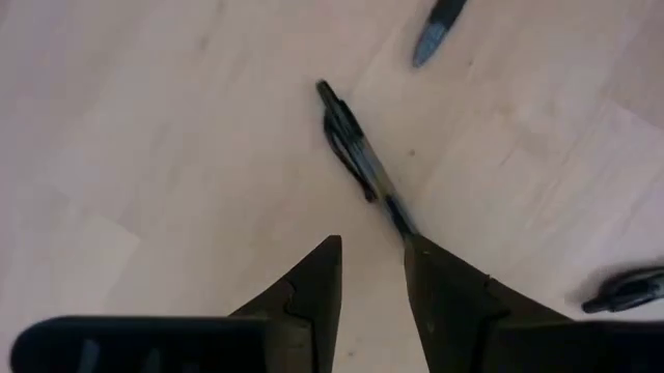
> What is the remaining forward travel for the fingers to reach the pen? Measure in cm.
4.3
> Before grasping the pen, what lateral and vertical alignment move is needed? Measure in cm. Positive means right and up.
(+0.0, +1.7)
